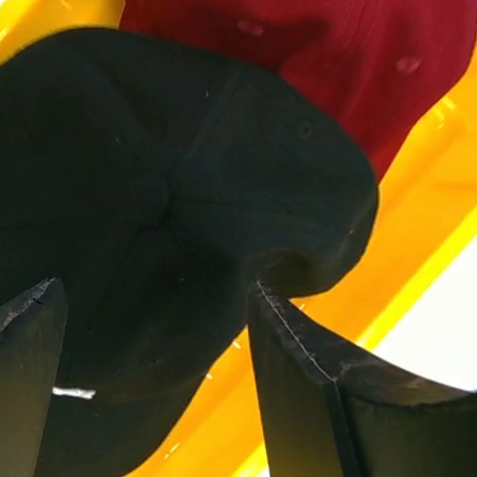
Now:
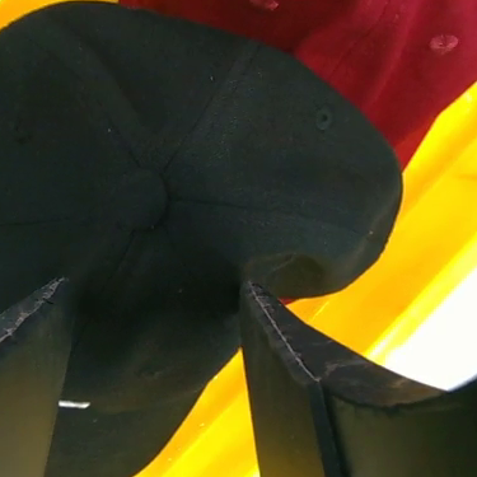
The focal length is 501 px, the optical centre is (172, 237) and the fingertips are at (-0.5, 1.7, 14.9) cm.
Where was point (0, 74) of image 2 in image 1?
[15, 93]
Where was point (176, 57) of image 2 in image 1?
[173, 76]
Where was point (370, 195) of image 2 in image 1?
[350, 197]
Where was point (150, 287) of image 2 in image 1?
[154, 275]
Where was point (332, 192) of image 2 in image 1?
[312, 193]
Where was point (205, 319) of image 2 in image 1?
[204, 309]
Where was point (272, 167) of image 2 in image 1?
[259, 170]
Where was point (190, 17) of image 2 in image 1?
[185, 41]
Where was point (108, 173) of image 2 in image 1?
[114, 177]
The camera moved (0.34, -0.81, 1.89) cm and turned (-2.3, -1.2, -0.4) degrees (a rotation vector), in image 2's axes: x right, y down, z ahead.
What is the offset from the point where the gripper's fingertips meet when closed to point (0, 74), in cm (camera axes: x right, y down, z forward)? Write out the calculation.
Same point in image 1: (15, 93)
Lens distortion: small
Without the rotation = (15, 93) rotated by (2.3, 1.2, 0.4) degrees = (26, 71)
Parallax in x = 26 - 0 = 26 px
Pixels from centre = 26 - 172 = -146 px
Depth = (focal length × move right - pixels from centre × move ahead) / parallax = (501 × 0.34 - (-146) × 1.89) / 26 = (170.34 - (-275.94)) / 26 = 446.28 / 26 = 17.2 cm
Right of the camera = (x - centre x) × depth / focal length = (0 - 172) × 17.2 / 501 = -5.9 cm
Down from the camera = (y - centre y) × depth / focal length = (74 - 237) × 17.2 / 501 = -5.6 cm
From the fingertips = (right, down, depth) - fingertips = (-5.9, -5.6, 17.2) - (-0.5, 1.7, 14.9) = (-5.4, -7.3, 2.3) cm
Between the fingers? no
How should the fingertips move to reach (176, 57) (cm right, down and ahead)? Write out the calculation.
Same point in image 1: (173, 76)
Lens distortion: small
Without the rotation = (173, 76) rotated by (2.3, 1.2, 0.4) degrees = (185, 54)
Parallax in x = 185 - 176 = 9 px, too small to triangulate
Depth by eye ≈ 15.3 cm
Right of the camera = (x - centre x) × depth / focal length = (176 - 172) × 15.3 / 501 = 0.1 cm
Down from the camera = (y - centre y) × depth / focal length = (57 - 237) × 15.3 / 501 = -5.5 cm
From the fingertips = (right, down, depth) - fingertips = (0.1, -5.5, 15.3) - (-0.5, 1.7, 14.9) = (0.6, -7.2, 0.4) cm
Between the fingers? no
